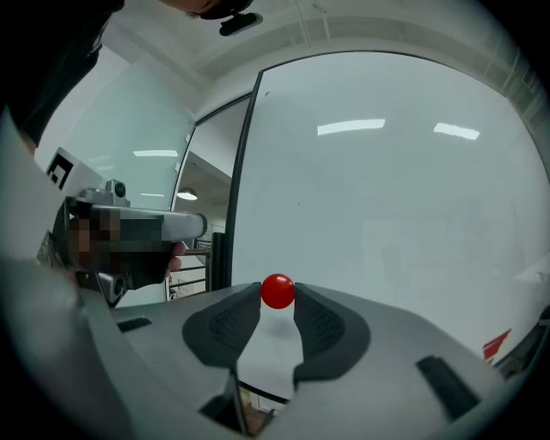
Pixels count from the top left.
As far as I can tell, the whiteboard seen at <387, 189> is 13.6 centimeters from the camera.
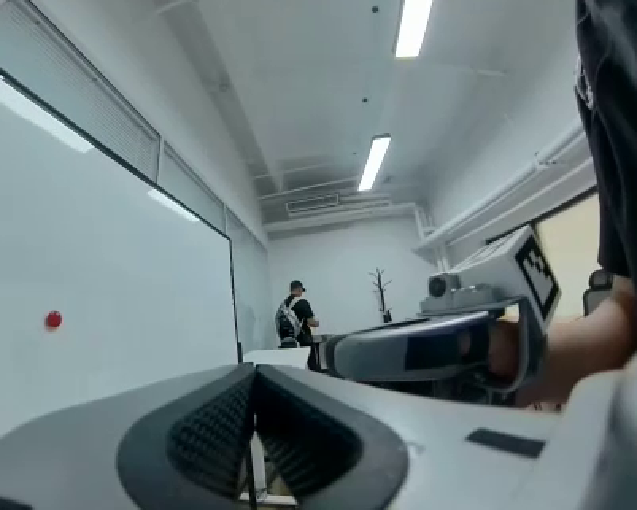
As far as I can tell, the surface at <262, 26> is 154.5 centimeters from the camera.
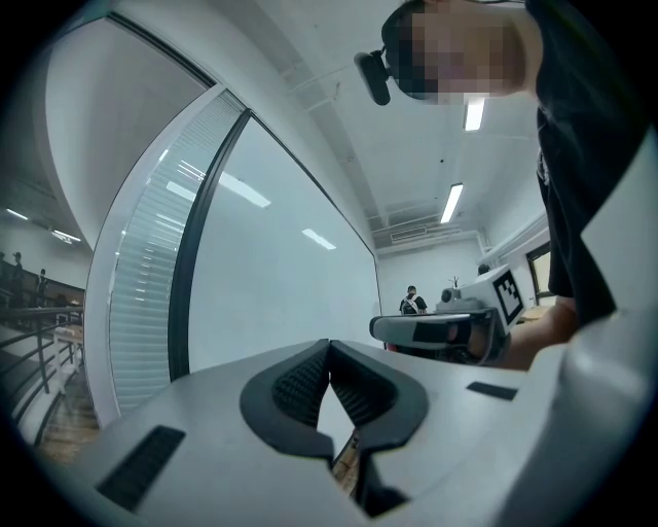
As far as I can tell, the whiteboard seen at <279, 289> is 27.6 centimeters from the camera.
